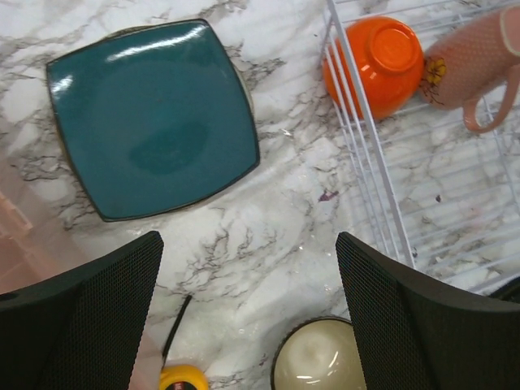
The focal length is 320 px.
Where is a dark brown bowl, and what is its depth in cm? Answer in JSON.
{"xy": [318, 362], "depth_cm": 36.6}
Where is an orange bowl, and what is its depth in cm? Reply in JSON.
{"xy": [374, 66], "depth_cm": 31.2}
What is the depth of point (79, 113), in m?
0.310
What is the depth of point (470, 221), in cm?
40.6
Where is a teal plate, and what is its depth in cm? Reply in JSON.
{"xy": [154, 118], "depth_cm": 32.4}
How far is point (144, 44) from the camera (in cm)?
31.8
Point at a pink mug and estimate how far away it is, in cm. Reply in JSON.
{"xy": [479, 61], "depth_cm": 29.9}
